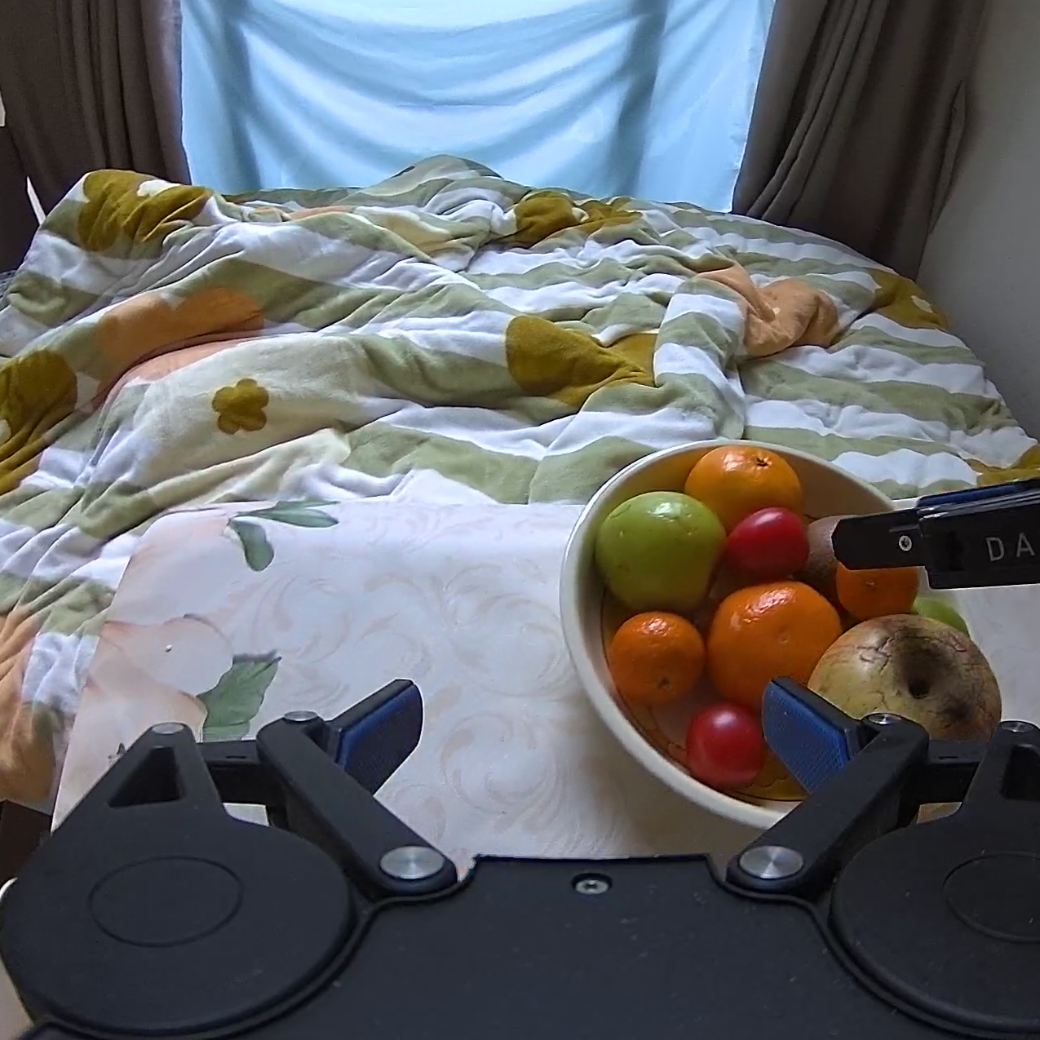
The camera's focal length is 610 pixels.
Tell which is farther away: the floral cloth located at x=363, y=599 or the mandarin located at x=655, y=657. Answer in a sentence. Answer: When the floral cloth located at x=363, y=599 and the mandarin located at x=655, y=657 are compared by camera distance, the farther is the floral cloth.
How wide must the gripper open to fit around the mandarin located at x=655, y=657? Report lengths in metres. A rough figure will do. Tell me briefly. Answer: Edge to edge, the mandarin located at x=655, y=657 spans 0.04 metres.
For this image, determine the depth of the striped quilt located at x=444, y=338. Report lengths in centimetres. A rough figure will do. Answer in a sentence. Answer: The striped quilt located at x=444, y=338 has a depth from the camera of 62 centimetres.
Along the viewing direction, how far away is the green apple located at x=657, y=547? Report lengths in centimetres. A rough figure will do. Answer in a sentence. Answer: The depth of the green apple located at x=657, y=547 is 23 centimetres.
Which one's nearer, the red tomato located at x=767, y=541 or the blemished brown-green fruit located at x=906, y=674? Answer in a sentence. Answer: For the red tomato located at x=767, y=541 versus the blemished brown-green fruit located at x=906, y=674, closer to the camera is the blemished brown-green fruit.
